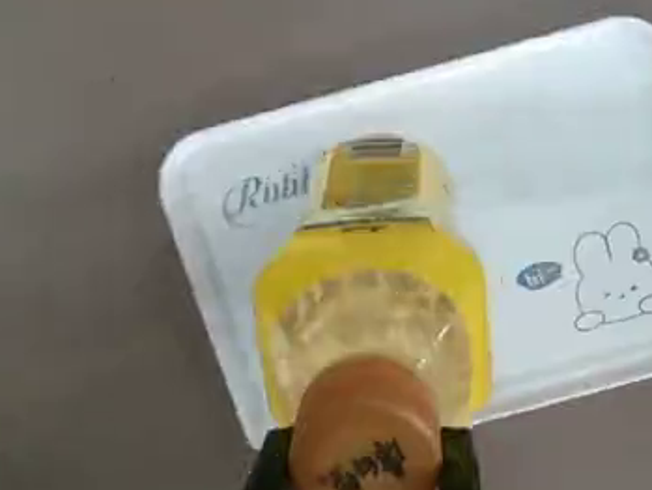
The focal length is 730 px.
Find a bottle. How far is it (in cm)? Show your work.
Position in the image: (372, 296)
Edges: (261, 342), (486, 327)
Size in pixels = √((486 - 261)² + (342 - 327)²) = 225 px
True size ≈ 5.6 cm
Distance from the camera = focal length · true size / size in pixels = 730 · 5.6 / 225 = 18.2 cm
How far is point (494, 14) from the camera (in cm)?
41.3
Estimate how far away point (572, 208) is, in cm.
43.8
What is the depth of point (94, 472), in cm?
46.6
